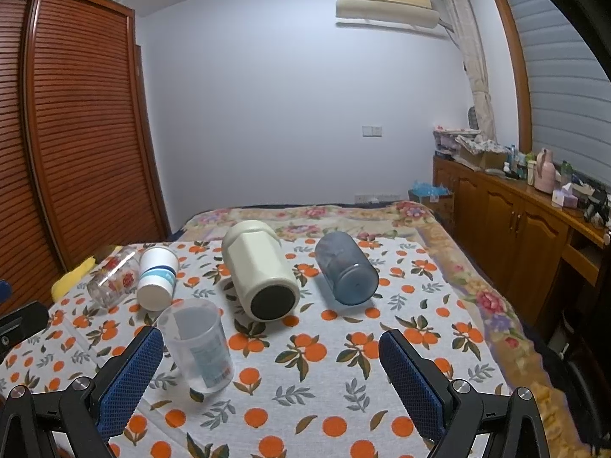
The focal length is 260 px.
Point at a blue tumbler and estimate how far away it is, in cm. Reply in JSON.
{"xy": [346, 274], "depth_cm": 30.7}
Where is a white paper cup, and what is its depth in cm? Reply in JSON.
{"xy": [157, 278], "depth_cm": 33.9}
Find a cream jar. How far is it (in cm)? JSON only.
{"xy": [261, 276], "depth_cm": 28.9}
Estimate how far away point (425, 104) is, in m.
1.73
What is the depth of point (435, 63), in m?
1.51
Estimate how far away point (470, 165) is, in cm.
136.7
